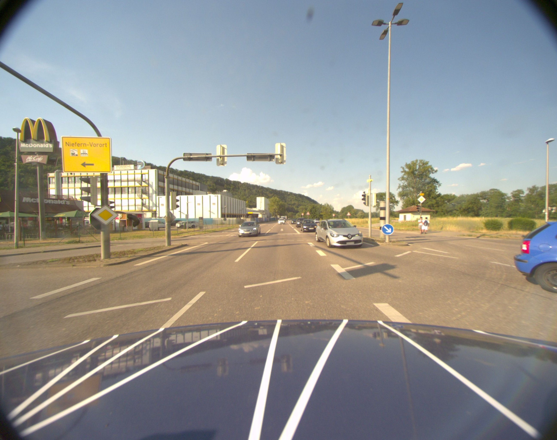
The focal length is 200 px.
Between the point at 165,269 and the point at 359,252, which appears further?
the point at 359,252

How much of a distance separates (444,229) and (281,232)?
19.5 m

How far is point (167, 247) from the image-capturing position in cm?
1182

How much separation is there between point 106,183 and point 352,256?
84552mm

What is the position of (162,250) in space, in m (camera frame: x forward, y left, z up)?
(11.00, 6.60, -1.58)

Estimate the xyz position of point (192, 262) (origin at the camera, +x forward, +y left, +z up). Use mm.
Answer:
(8153, 3612, -1655)

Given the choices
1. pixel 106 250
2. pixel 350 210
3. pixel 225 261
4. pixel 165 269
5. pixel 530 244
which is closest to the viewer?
pixel 530 244

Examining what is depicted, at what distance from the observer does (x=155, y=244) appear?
15.5m

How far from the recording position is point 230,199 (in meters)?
67.9

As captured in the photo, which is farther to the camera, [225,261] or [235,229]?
[235,229]

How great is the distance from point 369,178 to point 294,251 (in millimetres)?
7822

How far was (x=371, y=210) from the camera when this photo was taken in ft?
43.4

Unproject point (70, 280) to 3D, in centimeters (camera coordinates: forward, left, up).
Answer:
(595, 636, -177)

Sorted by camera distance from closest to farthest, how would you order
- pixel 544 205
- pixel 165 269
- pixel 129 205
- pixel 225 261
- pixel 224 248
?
pixel 165 269 → pixel 225 261 → pixel 224 248 → pixel 544 205 → pixel 129 205

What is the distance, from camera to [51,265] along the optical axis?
25.5ft

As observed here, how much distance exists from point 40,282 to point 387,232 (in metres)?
14.1

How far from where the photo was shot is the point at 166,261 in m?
8.46

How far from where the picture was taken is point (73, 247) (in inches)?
538

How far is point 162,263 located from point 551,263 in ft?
35.8

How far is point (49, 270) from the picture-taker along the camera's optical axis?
23.3 feet

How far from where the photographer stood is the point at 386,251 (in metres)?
9.13

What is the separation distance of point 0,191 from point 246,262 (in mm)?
38076

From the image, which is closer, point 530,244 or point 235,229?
point 530,244
